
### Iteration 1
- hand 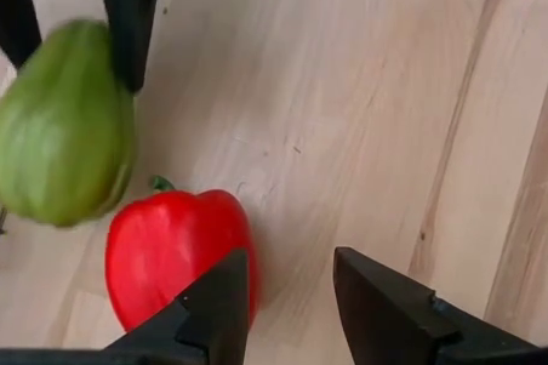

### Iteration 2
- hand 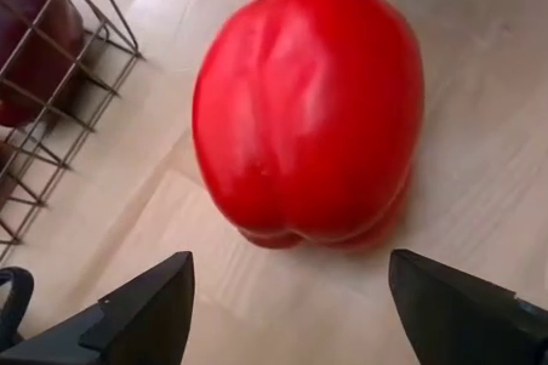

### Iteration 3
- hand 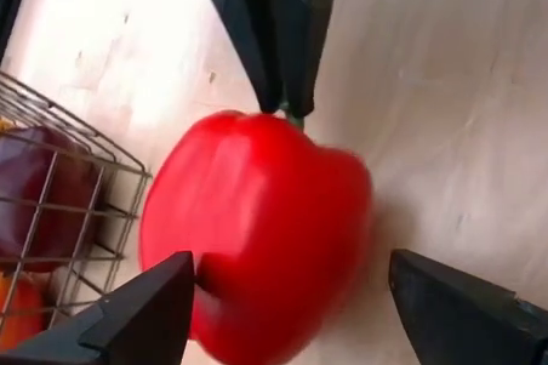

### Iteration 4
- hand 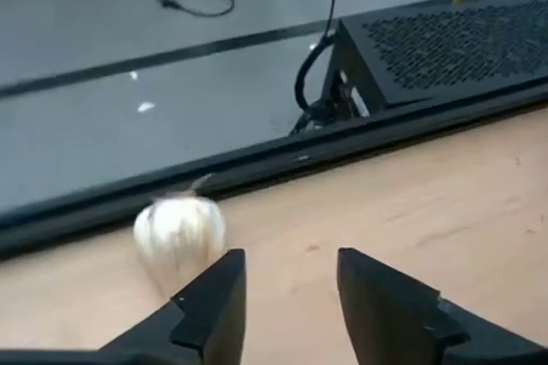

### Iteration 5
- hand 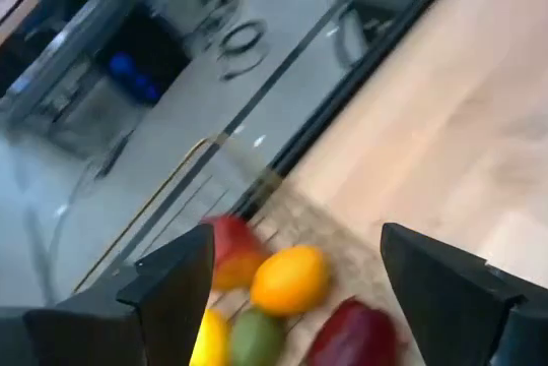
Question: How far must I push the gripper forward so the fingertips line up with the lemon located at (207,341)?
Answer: 14.0 cm.

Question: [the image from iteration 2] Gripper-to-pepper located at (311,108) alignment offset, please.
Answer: Right: 0.5 cm and up: 4.3 cm.

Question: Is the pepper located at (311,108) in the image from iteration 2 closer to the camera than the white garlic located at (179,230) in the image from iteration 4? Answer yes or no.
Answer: Yes.

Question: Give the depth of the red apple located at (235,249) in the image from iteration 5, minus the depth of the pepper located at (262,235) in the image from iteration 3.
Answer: 20.0 cm.

